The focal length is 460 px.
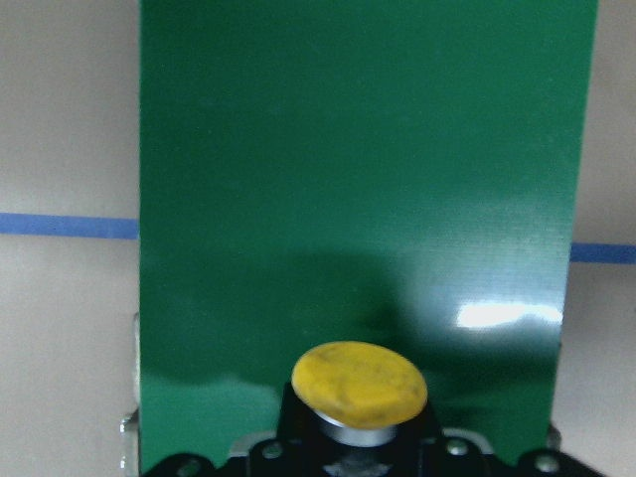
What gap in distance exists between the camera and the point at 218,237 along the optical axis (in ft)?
0.497

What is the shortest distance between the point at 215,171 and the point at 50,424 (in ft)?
0.597

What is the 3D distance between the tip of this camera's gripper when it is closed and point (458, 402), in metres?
0.037

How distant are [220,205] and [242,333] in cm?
4.4

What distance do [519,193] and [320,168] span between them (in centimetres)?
6.8

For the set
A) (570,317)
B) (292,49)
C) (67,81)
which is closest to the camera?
(292,49)

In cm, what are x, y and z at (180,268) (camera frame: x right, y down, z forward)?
(-4.7, 1.0, 15.2)

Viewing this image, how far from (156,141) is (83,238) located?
0.347 ft

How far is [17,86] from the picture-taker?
213 millimetres

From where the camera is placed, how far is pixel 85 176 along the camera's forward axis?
22.0 cm

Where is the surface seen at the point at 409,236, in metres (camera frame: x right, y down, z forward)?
(0.030, -0.001, 0.155)

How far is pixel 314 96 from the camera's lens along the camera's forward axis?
0.147 metres

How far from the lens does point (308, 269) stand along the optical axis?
6.10 inches

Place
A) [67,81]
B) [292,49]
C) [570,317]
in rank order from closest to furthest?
[292,49] → [67,81] → [570,317]

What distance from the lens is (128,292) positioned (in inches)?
9.02

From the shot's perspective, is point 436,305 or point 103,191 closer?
point 436,305

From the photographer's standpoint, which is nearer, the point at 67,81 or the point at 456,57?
the point at 456,57

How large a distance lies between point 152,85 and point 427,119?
88mm

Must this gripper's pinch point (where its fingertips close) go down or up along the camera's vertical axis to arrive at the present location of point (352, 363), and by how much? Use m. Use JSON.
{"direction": "up", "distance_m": 0.020}

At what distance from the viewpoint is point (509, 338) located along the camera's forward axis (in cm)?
16.2

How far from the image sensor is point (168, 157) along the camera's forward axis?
5.77 inches

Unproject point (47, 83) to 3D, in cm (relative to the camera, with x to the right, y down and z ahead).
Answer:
(-12.8, -7.2, 21.4)

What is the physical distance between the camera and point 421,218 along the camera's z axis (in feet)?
0.507

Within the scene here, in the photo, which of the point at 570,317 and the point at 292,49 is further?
the point at 570,317

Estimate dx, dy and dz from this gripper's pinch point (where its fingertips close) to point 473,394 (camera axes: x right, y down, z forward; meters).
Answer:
(0.042, -0.003, 0.003)

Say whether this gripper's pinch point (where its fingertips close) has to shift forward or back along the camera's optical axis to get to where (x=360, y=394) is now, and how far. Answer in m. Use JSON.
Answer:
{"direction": "back", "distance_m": 0.029}

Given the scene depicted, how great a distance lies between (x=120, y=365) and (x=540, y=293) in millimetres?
199
